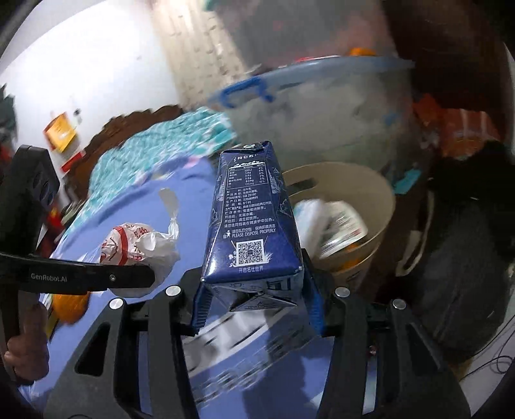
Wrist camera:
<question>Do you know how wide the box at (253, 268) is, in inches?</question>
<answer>1.7 inches</answer>
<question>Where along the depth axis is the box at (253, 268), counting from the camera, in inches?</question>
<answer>3.1 inches</answer>
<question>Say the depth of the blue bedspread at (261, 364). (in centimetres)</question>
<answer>10.5 centimetres</answer>
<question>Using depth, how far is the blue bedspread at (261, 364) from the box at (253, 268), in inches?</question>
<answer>3.4 inches</answer>
